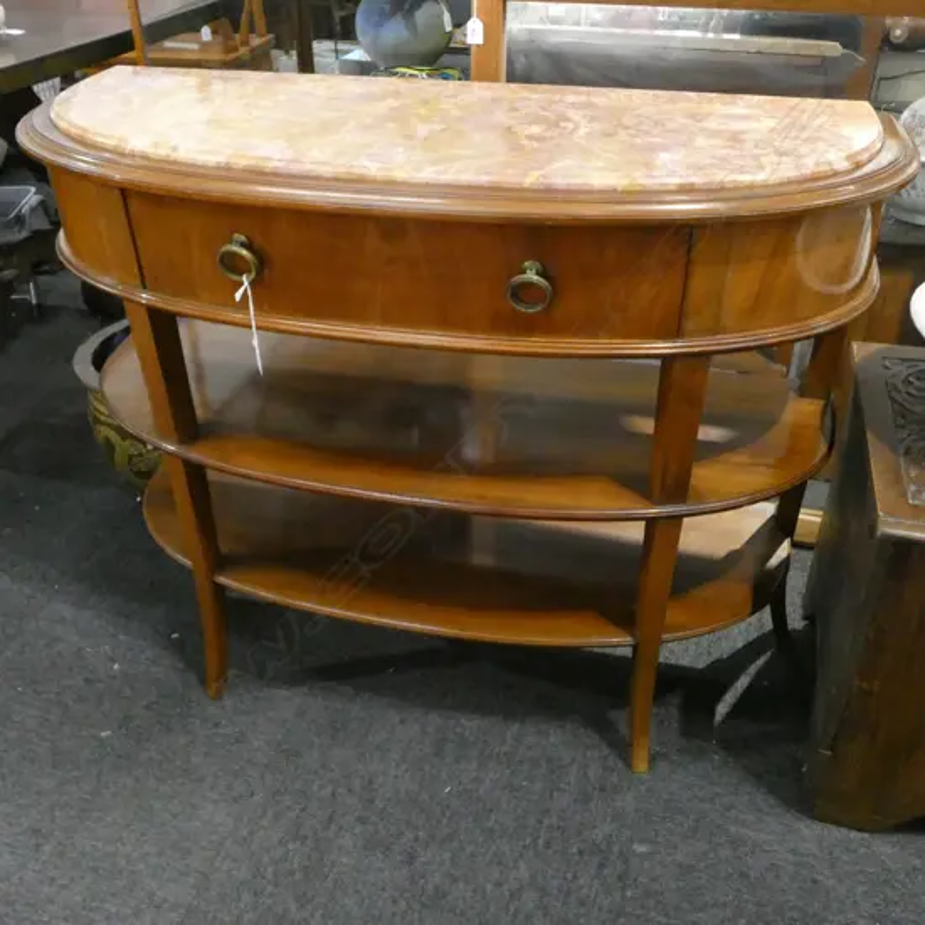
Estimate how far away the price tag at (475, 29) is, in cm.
153.1
